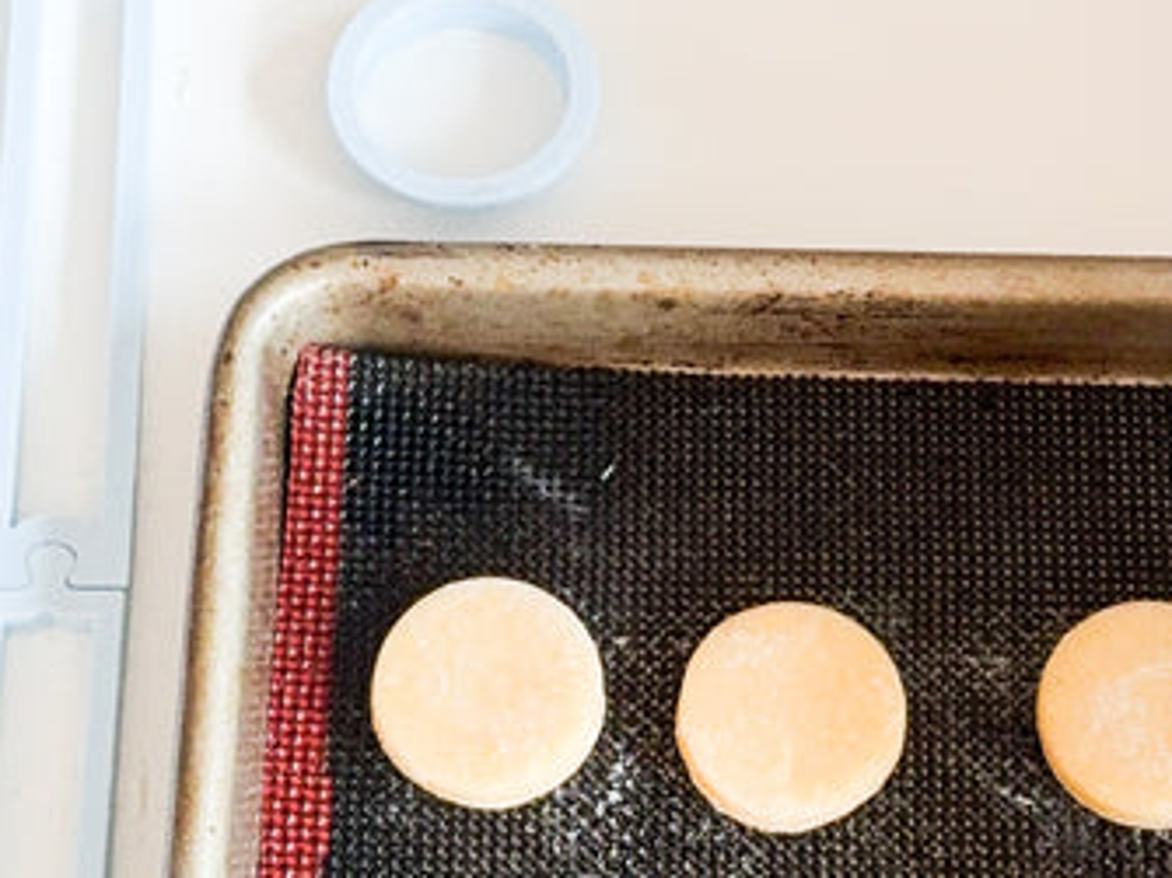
| the blue rolling pin guide stick at column 36, row 599 range from camera | 22 inches |
| lens-to-blue round cookie cutter at column 421, row 33 distance | 24 inches |
